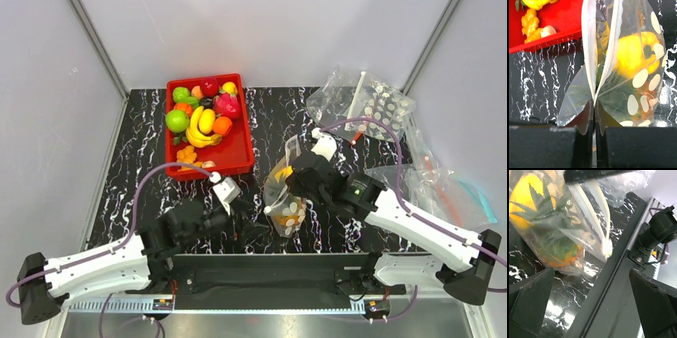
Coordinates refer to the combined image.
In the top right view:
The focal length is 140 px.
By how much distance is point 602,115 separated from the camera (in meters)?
0.099

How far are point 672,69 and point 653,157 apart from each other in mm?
329

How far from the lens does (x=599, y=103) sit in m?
0.130

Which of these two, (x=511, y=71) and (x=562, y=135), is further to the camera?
(x=511, y=71)

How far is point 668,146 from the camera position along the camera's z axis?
31 mm

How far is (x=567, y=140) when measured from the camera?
3.2cm

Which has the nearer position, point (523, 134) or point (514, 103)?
point (523, 134)

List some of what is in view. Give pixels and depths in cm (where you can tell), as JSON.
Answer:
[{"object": "zipper", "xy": [588, 52], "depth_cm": 13.7}, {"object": "zip-top bag", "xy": [642, 78]}]

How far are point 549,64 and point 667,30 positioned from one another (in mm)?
352

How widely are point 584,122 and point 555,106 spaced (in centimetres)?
38.6

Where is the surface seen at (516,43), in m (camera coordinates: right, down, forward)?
(-0.253, -0.135, 0.455)

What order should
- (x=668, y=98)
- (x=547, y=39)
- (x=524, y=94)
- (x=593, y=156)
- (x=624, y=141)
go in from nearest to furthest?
1. (x=624, y=141)
2. (x=593, y=156)
3. (x=668, y=98)
4. (x=547, y=39)
5. (x=524, y=94)

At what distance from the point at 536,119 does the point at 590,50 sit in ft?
1.431

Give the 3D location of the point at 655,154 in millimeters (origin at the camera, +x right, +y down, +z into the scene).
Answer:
(14, 16, 30)

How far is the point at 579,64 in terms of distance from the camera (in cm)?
40.9

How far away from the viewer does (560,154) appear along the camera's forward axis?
0.030 m

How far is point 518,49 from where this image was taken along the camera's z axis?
40.3 cm

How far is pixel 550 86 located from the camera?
1.500 feet
